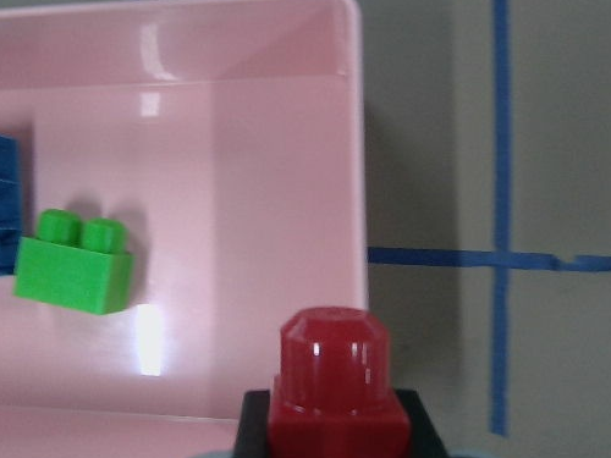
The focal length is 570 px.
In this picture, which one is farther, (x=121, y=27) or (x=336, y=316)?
(x=121, y=27)

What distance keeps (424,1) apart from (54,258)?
0.278 meters

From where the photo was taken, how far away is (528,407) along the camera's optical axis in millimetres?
336

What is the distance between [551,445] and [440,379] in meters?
0.071

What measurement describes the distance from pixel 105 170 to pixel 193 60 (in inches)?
4.26

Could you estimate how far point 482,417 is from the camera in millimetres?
340

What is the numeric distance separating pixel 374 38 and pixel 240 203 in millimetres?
134

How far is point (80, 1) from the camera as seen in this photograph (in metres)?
0.392

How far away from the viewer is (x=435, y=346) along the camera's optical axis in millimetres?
345

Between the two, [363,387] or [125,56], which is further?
[125,56]

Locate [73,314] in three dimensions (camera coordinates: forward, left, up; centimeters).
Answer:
(38.4, 15.8, -5.8)

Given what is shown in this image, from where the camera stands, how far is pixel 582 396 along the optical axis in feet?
1.086

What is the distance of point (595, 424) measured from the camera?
329mm

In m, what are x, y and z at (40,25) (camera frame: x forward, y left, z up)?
(0.273, 0.129, 0.100)

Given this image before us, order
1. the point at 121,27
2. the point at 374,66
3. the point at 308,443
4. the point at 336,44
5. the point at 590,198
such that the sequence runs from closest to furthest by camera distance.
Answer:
1. the point at 308,443
2. the point at 121,27
3. the point at 336,44
4. the point at 590,198
5. the point at 374,66

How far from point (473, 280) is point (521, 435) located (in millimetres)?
93

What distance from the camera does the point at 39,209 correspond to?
0.390m

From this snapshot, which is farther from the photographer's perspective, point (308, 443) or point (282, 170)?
point (282, 170)

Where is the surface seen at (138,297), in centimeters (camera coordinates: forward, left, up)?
(37.7, 11.1, -4.6)

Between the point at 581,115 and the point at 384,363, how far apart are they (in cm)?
26.2

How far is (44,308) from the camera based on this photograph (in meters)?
0.388

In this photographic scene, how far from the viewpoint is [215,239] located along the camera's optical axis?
1.209 feet

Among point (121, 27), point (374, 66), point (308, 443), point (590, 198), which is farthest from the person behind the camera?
point (374, 66)
